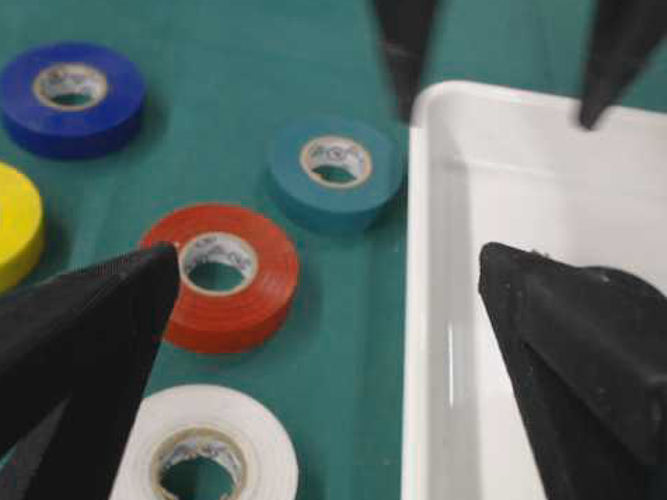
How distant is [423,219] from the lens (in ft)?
1.315

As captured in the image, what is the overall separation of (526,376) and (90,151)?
1.167 feet

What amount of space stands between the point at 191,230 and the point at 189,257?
12 mm

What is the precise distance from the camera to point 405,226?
456 mm

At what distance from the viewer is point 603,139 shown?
0.484 meters

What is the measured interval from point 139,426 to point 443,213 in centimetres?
19.5

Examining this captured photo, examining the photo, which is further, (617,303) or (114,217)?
(114,217)

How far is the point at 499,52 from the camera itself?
0.562 meters

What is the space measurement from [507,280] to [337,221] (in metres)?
0.299

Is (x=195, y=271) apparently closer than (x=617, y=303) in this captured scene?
No

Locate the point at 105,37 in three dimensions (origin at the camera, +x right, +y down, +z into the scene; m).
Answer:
(-0.129, -0.121, 0.516)

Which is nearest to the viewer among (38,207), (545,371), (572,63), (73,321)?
(73,321)

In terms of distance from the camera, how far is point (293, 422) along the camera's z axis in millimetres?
377

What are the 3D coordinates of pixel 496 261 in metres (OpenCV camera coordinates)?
(0.026, 0.002, 0.146)

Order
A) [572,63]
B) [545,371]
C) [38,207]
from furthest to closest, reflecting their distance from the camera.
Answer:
[572,63]
[38,207]
[545,371]

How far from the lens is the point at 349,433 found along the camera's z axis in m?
0.377

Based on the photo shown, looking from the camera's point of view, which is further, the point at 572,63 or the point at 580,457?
the point at 572,63

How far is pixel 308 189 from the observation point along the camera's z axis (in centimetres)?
44.0

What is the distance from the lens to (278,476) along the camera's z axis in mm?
339

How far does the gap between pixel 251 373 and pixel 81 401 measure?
0.860 ft

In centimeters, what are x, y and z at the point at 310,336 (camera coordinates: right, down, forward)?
(-1.0, 3.9, 40.5)

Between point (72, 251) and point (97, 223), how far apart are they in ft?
0.066

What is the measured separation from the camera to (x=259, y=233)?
1.366 ft
